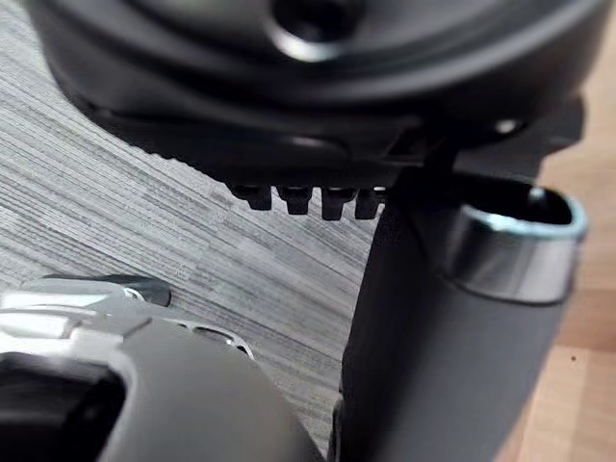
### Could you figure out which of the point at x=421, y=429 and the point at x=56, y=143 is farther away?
point at x=56, y=143

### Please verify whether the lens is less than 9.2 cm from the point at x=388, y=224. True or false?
True.

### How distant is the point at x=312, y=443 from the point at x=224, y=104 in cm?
9.5

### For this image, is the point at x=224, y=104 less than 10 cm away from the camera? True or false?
True.

